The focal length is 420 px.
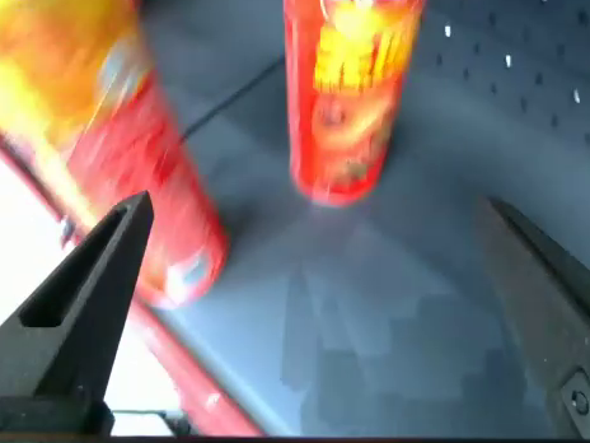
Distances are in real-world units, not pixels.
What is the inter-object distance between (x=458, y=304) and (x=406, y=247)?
0.046 m

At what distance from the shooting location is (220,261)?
0.261m

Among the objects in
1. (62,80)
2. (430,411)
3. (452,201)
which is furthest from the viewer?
(452,201)

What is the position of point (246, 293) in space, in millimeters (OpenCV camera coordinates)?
(-31, 45, 258)

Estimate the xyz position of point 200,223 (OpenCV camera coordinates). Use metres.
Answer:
(-0.050, 0.001, 0.221)

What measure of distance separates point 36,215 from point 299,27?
0.237m

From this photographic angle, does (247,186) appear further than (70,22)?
Yes

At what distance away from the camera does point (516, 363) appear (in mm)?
241

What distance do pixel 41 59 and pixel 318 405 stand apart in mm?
201

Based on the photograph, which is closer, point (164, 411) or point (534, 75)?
point (164, 411)

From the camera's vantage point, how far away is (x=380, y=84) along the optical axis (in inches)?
7.81

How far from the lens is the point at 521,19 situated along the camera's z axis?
0.285 meters

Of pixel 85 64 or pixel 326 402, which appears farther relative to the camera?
pixel 326 402

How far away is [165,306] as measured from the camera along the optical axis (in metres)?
0.253

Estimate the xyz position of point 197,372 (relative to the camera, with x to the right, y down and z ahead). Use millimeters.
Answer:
(-55, 85, 234)

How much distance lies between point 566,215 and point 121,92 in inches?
11.22

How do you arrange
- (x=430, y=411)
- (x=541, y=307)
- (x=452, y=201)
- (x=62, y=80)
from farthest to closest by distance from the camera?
(x=452, y=201) → (x=430, y=411) → (x=62, y=80) → (x=541, y=307)

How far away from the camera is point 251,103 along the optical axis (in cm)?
33.8

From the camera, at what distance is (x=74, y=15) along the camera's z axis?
112 mm

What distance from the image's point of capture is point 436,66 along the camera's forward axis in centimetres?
35.1

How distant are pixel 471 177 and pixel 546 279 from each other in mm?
226

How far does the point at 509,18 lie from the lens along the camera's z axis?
0.950 feet

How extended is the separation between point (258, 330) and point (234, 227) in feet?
0.237
